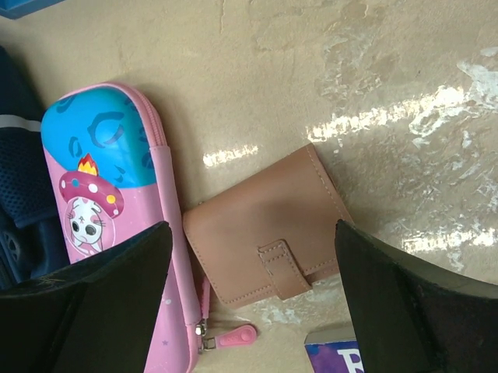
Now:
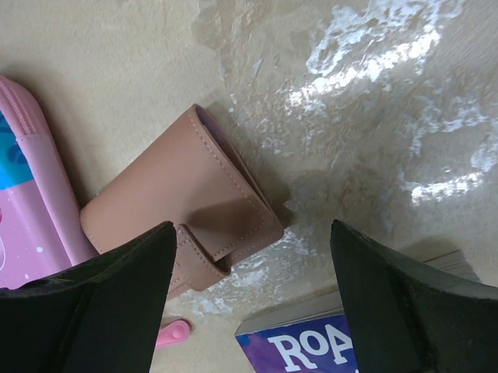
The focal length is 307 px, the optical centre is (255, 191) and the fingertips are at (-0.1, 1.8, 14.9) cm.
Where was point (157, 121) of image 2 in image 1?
[267, 150]
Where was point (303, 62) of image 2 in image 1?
[406, 124]
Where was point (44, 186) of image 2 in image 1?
[163, 190]
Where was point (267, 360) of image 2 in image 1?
[331, 371]
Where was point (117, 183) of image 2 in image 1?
[224, 195]
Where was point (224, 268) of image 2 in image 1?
[310, 283]
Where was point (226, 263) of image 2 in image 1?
[311, 279]
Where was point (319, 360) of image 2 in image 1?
out of view
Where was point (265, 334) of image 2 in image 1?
[336, 346]
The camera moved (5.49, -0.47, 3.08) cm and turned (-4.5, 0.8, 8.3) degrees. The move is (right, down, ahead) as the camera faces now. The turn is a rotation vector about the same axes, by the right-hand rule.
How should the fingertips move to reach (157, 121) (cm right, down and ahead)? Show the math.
In image 1: (267, 150)
Lens distortion: small
Corrected for the turn = (267, 150) rotated by (4.5, -0.8, -8.3) degrees = (255, 124)
Parallax in x = 255 - 157 = 98 px
Pixels from centre = 255 - 255 = 0 px
Depth = (focal length * move right - pixels from centre * move ahead) / parallax = (307 * 5.49 - 0 * 3.08) / 98 = (1685.43 - 0) / 98 = 1685.43 / 98 = 17.2 cm
Right of the camera = (x - centre x) * depth / focal length = (157 - 255) * 17.2 / 307 = -5.5 cm
Down from the camera = (y - centre y) * depth / focal length = (121 - 191) * 17.2 / 307 = -3.9 cm
Offset = (right, down, depth) - fingertips = (-5.5, -3.9, 17.2) - (-0.1, 1.8, 14.9) = (-5.4, -5.7, 2.3) cm
If I closed now, would that point be between the fingertips? no
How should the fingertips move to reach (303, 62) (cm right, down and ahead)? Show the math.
In image 1: (406, 124)
Lens distortion: small
Corrected for the turn = (406, 124) rotated by (4.5, -0.8, -8.3) degrees = (391, 77)
Parallax in x = 391 - 303 = 88 px
Pixels from centre = 391 - 255 = 136 px
Depth = (focal length * move right - pixels from centre * move ahead) / parallax = (307 * 5.49 - 136 * 3.08) / 88 = (1685.43 - 418.88) / 88 = 1266.55 / 88 = 14.4 cm
Right of the camera = (x - centre x) * depth / focal length = (303 - 255) * 14.4 / 307 = 2.3 cm
Down from the camera = (y - centre y) * depth / focal length = (62 - 191) * 14.4 / 307 = -6.1 cm
Offset = (right, down, depth) - fingertips = (2.3, -6.1, 14.4) - (-0.1, 1.8, 14.9) = (2.4, -7.9, -0.5) cm
If I closed now, would that point be between the fingertips? no
